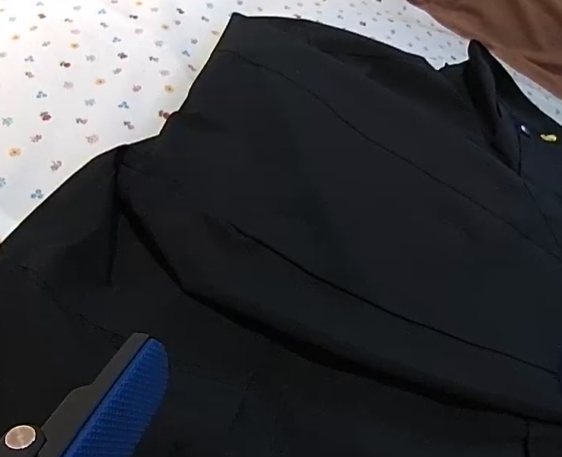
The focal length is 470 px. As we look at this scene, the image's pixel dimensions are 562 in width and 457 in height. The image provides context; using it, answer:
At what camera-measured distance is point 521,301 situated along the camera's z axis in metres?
0.26

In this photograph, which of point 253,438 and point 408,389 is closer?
point 253,438

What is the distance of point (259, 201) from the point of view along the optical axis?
231 mm

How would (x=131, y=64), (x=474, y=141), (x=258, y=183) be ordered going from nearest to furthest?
(x=258, y=183) < (x=131, y=64) < (x=474, y=141)

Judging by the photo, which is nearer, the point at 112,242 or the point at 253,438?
the point at 253,438

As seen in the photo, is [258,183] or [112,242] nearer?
[112,242]

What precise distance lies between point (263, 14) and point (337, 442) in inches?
13.91

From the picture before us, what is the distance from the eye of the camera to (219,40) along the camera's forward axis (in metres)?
0.34

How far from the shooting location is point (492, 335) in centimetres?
23.1

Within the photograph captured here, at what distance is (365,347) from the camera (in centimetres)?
20.3

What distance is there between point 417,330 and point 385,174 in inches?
4.10

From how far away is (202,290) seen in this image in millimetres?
193

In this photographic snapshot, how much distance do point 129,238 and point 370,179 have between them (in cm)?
14.5

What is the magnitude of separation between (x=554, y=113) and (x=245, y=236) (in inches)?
17.36

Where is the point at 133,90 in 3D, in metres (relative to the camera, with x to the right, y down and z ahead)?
(-0.096, -0.085, 0.277)

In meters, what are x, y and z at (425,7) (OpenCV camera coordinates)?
(0.173, -0.275, 0.513)

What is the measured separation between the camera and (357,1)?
1.533 ft

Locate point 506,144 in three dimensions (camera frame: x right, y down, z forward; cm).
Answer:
(18.6, -6.9, 35.0)

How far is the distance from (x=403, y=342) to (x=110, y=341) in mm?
131

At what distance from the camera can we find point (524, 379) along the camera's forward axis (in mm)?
219

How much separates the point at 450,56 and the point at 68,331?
46.0cm

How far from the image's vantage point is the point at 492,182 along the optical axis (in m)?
0.32

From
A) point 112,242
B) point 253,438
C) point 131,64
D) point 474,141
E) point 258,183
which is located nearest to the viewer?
point 253,438
